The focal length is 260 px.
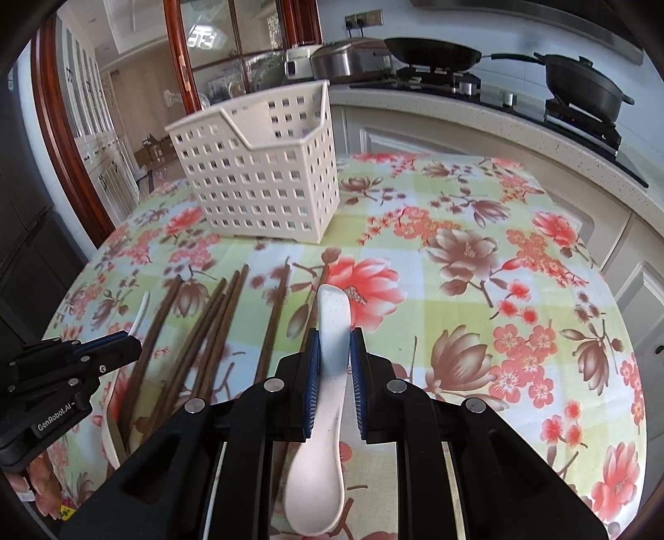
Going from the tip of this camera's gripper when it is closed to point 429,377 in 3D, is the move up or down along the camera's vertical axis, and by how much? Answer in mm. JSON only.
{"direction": "down", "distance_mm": 31}

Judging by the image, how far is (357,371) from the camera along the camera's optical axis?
0.089m

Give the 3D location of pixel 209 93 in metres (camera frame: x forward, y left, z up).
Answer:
(3.186, 2.132, 3.100)

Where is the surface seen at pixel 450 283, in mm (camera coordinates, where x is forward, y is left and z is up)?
(202, -99, -8)

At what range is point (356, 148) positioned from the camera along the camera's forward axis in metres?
0.689

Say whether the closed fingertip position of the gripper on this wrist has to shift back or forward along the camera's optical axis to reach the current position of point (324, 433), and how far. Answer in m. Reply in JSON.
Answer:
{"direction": "back", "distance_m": 0.027}

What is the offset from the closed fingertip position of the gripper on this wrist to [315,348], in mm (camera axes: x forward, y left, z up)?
(-24, 9, 5)

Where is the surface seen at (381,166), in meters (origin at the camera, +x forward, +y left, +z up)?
(0.372, -0.074, 0.169)

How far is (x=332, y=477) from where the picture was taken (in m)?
0.088

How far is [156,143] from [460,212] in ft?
19.635

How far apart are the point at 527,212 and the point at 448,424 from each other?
32.6 cm

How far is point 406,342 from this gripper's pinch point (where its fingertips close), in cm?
6.7

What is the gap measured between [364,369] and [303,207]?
17.2 cm

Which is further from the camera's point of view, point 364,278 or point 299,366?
point 364,278

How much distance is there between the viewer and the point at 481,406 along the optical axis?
0.062 meters

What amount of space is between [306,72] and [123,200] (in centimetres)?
200.2

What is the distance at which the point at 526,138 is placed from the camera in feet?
0.962

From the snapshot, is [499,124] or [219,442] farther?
[499,124]

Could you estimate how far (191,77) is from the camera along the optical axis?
0.870 meters

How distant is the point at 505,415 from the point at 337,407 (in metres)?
0.113

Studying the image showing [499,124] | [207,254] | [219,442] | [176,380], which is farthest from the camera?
[499,124]

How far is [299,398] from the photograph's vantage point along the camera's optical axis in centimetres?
7.4

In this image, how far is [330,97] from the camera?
599 millimetres

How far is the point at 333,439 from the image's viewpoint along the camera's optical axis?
0.336ft

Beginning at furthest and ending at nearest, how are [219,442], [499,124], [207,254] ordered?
[499,124], [207,254], [219,442]

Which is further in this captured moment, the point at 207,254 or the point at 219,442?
the point at 207,254

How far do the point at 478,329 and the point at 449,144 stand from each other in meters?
0.443
